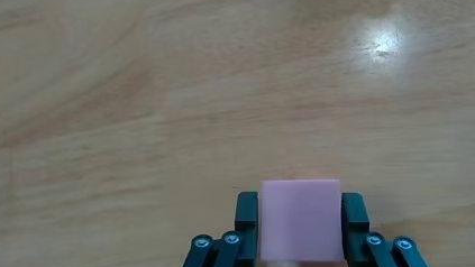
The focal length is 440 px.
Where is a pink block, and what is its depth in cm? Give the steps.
Pixel: (301, 226)
Edge pixels: (301, 180), (301, 261)
Apparent span = 261 - 180 = 81 px
Real span ≈ 3.0 cm
Distance = focal length · real span / apparent span = 440 · 3.0 / 81 = 16.3 cm
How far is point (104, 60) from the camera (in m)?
0.240
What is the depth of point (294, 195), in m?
0.170
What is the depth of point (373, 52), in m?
0.227
